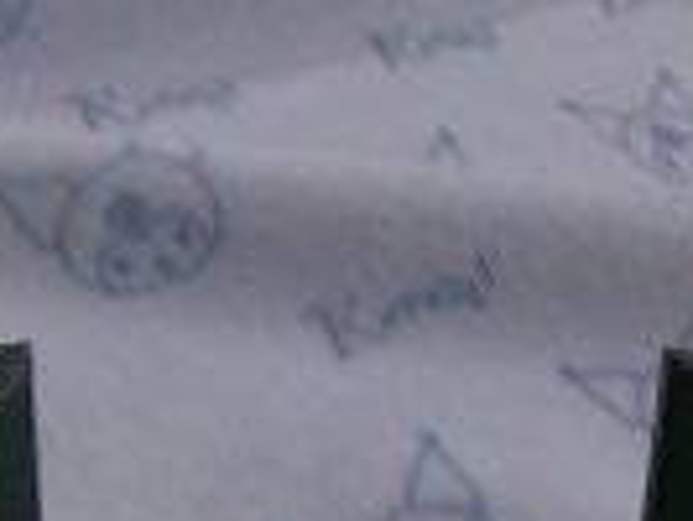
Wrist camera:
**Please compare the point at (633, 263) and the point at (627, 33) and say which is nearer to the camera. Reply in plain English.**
Comparing the point at (633, 263) and the point at (627, 33), the smaller distance from the camera belongs to the point at (633, 263).

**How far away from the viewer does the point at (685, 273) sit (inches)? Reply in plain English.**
As far as I can tell, the point at (685, 273) is 7.1 inches from the camera.

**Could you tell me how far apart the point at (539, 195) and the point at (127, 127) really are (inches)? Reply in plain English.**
The vector from the point at (539, 195) to the point at (127, 127) has a length of 2.5 inches.

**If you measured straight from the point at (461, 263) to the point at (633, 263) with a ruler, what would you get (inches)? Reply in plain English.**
The point at (461, 263) and the point at (633, 263) are 1.1 inches apart.

